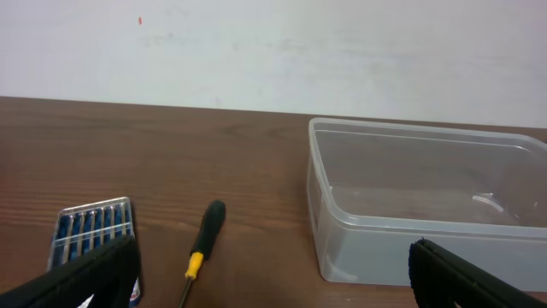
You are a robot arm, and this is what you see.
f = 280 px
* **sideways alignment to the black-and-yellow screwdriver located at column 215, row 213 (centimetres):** left: 7.2
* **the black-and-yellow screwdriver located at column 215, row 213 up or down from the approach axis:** down
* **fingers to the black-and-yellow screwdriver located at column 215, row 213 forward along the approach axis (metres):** 0.200
